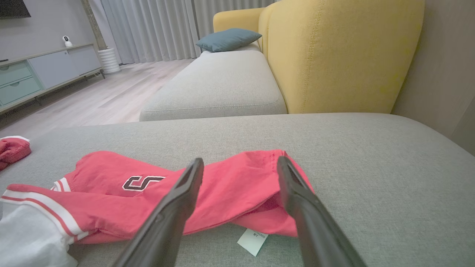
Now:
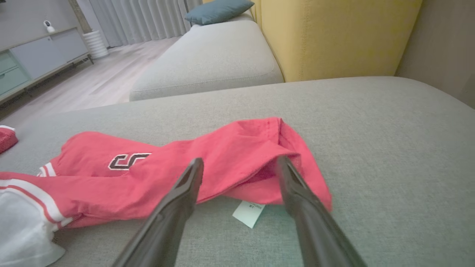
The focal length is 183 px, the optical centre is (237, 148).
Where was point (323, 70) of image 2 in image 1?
[324, 104]
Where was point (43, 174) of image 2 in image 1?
[58, 188]
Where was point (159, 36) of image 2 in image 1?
[170, 58]
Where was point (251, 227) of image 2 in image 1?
[254, 255]
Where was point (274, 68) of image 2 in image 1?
[278, 98]
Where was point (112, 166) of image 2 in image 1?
[126, 186]
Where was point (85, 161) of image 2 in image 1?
[100, 179]
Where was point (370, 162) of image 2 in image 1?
[367, 198]
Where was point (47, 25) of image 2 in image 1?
[66, 40]
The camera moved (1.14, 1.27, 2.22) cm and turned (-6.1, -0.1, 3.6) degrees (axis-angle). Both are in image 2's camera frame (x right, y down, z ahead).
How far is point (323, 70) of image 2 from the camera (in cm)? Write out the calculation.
Match in image 1: (324, 104)
Lens distortion: small
Corrected for the turn = (324, 104) rotated by (6.1, 0.1, -3.6) degrees = (324, 77)
Shift in y = 77 − 70 = 7 px, too small to triangulate
Estimated depth ≈ 51.5 cm
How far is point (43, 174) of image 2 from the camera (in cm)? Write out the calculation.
Match in image 1: (58, 188)
Lens distortion: too large to triangulate
Estimated depth ≈ 25.4 cm
